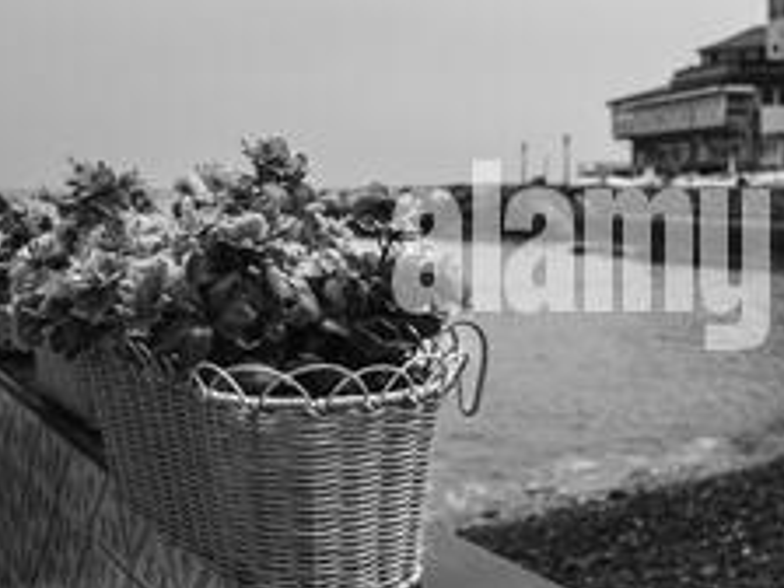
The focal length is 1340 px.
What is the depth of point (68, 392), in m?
3.56
